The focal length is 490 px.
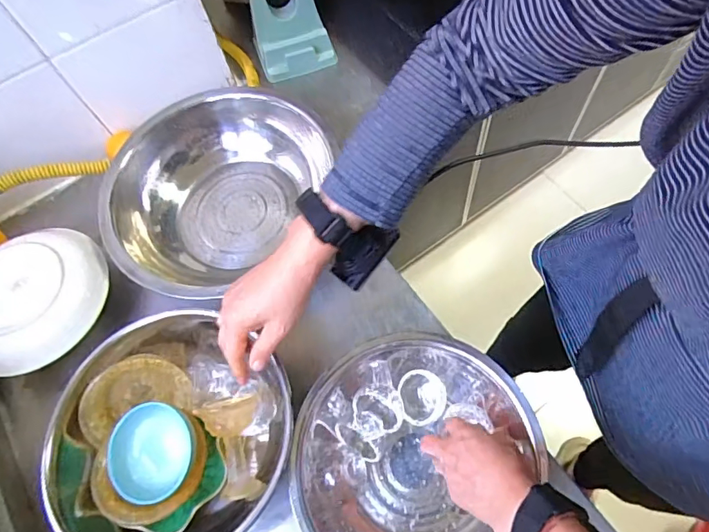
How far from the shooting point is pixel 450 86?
352 mm

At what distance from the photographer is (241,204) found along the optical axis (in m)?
0.686

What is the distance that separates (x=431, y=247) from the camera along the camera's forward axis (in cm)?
138.6

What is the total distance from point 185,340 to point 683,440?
0.499 m

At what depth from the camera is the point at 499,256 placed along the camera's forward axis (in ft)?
5.111

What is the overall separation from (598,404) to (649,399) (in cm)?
12.0

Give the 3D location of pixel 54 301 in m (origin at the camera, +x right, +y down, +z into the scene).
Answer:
(-0.339, 0.039, 0.570)

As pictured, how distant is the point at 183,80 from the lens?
0.702 m

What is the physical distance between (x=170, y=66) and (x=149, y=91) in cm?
4.7

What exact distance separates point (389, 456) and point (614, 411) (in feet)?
0.798

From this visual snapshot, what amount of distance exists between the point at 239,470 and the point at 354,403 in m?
0.137

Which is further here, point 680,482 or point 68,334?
point 68,334

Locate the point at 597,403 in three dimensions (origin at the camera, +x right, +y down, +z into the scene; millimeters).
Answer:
(274, 153, 548)

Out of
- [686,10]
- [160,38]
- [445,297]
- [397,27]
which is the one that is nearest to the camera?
[686,10]

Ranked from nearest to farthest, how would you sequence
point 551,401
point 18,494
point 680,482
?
point 680,482 < point 18,494 < point 551,401

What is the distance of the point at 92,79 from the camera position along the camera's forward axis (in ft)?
2.072

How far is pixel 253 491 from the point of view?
52.4 cm

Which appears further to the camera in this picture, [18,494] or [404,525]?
[18,494]

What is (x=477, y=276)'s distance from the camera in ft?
5.175

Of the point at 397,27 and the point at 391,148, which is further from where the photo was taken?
the point at 397,27

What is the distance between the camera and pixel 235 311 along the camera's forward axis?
426 mm

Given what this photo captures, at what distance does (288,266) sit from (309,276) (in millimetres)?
20

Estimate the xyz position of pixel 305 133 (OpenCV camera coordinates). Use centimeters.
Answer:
(-6.5, -17.8, 64.6)
